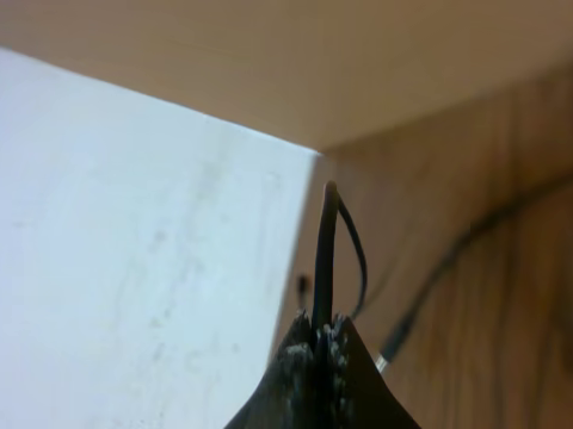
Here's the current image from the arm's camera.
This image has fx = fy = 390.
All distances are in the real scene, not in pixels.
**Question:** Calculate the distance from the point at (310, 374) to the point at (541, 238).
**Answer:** roughly 0.195 meters

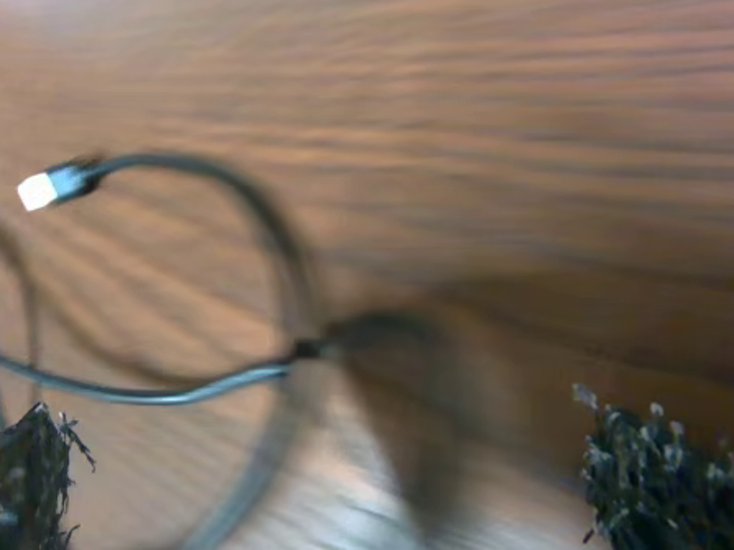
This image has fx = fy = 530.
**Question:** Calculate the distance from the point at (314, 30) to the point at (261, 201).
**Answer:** roughly 0.055 meters

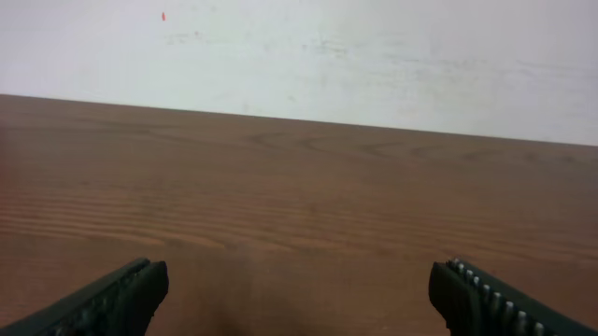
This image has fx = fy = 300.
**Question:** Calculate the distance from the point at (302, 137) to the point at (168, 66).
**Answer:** roughly 0.278 meters

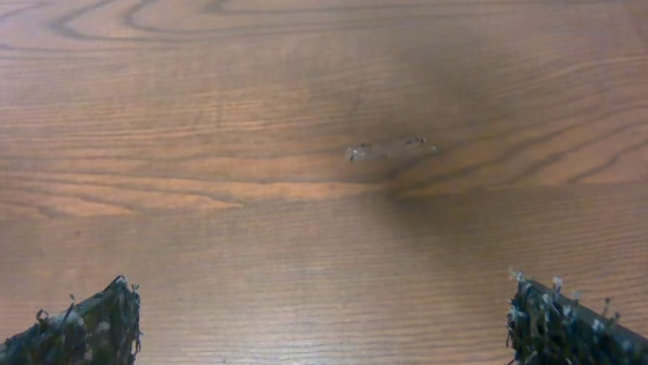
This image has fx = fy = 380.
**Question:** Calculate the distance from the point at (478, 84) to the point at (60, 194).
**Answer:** roughly 0.425 meters

